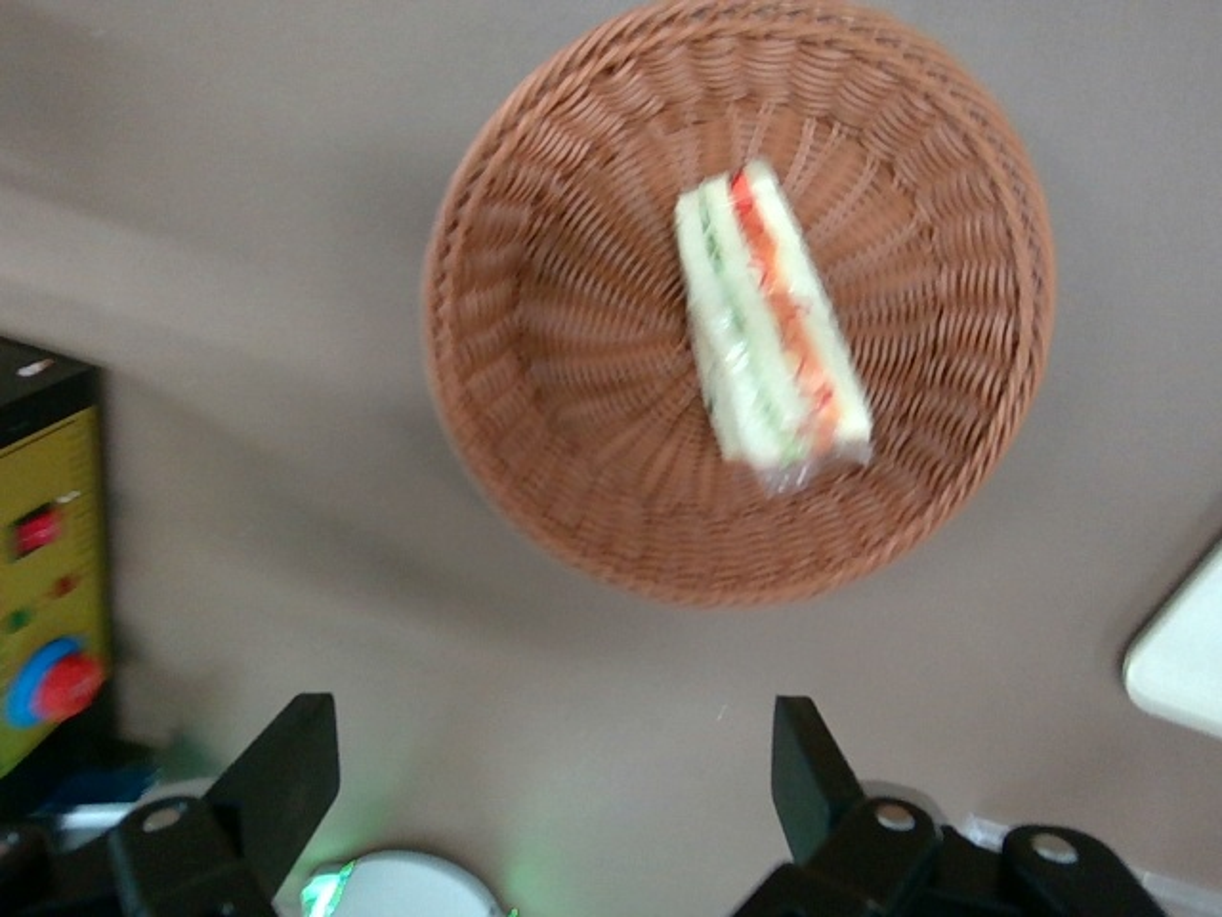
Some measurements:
The red button near (73, 679) — how wide is it in reality?
3.5cm
Which one is deeper in the image, the round reddish-brown basket or the red button near (73, 679)?
the red button
Find the distance between the red button near (73, 679) and the round reddish-brown basket near (566, 390).
38.0cm
